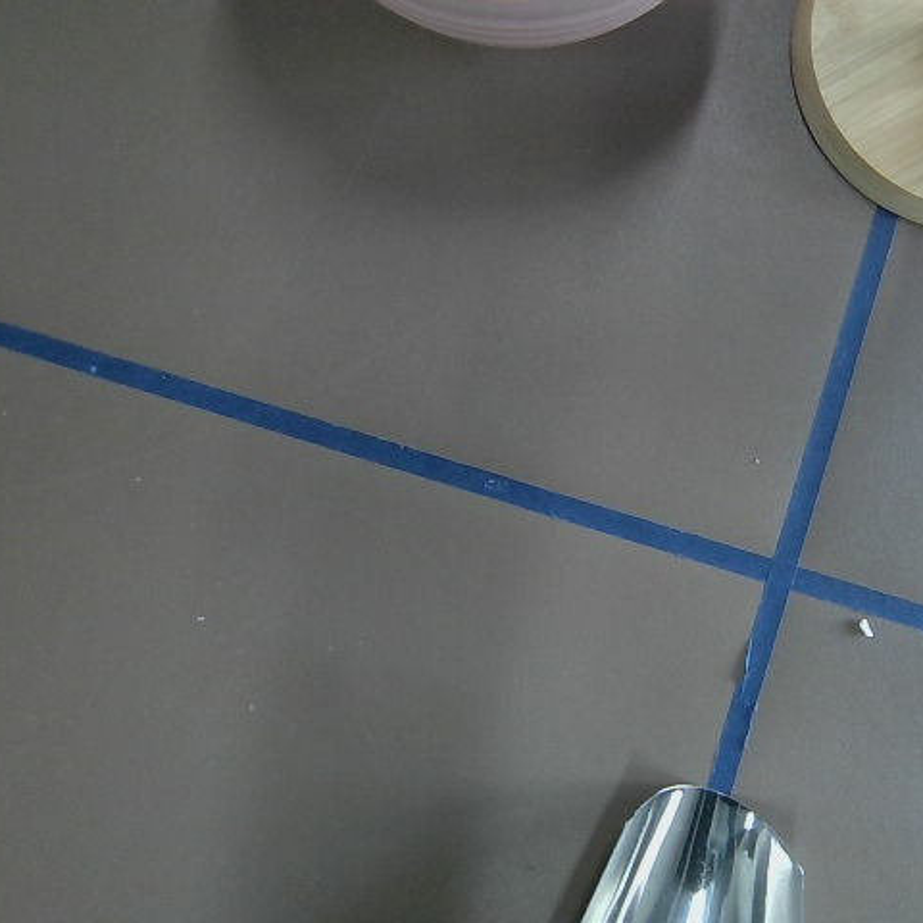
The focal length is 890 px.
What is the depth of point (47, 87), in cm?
36.0
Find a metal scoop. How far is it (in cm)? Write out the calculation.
Pixel: (695, 856)
Endpoints: (612, 853), (787, 853)
Apparent size = 787 - 612 = 175 px
Physical size: about 6.7 cm
Depth = focal length * physical size / apparent size = 890 * 6.7 / 175 = 34.1 cm
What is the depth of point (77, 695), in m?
0.342
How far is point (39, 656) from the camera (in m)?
0.343
